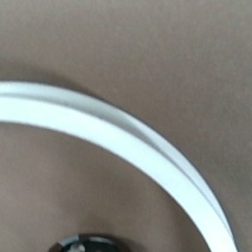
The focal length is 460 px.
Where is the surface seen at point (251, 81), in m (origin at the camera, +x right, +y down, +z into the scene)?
(0.039, -0.014, 0.149)

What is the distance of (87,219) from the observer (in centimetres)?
16.5

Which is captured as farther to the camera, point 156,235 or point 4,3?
point 156,235

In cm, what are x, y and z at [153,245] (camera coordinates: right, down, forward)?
(1.0, 4.4, 16.6)

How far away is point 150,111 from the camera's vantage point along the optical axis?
153 millimetres

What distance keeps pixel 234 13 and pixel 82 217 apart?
3.32 inches

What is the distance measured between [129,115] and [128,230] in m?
0.044

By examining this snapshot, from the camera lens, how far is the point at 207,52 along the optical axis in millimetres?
147

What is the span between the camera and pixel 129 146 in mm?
135

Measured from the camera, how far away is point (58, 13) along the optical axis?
0.145m

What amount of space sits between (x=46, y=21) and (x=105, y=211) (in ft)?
0.221

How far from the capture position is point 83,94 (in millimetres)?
152

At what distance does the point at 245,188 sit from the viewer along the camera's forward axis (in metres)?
0.159

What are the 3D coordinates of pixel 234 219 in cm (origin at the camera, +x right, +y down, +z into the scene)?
(3.8, 3.3, 16.2)

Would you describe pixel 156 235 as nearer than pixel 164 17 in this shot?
No

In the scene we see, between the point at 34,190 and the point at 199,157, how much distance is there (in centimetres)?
5.9

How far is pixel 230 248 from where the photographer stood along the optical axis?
0.457 feet

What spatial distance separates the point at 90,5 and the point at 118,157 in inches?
1.96

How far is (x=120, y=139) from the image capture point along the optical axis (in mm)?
134

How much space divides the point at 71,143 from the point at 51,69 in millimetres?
26
